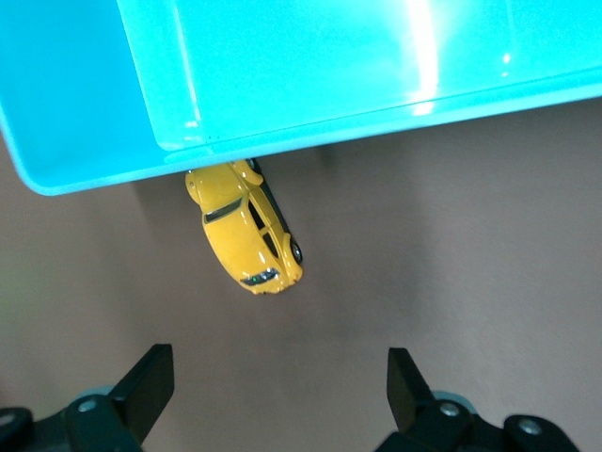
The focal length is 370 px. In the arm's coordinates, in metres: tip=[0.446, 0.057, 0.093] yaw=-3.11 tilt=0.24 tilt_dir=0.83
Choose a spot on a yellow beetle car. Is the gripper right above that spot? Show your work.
Yellow beetle car: at (251, 240)
Where the gripper would land: (314, 278)
Offset right in the picture ~ -0.036 m
Offset up in the picture ~ 0.036 m
Picture right, in the arm's axes = (cos(yaw), sin(yaw)) = (cos(-3.11), sin(-3.11)) = (-1.000, -0.032)
Picture up, in the arm's axes = (-sin(yaw), cos(yaw)) = (0.032, -1.000)
Move = offset right * picture right + offset up * picture up = -0.036 * (-1.000, -0.032) + 0.036 * (0.032, -1.000) = (0.037, -0.035) m
Target = tip + move = (0.446, 0.057) + (0.037, -0.035) = (0.483, 0.022) m
Distance to move = sqrt(0.037**2 + (-0.035)**2) = 0.051 m
Lined up (within 0.02 m)? 0.051 >= 0.02, so no
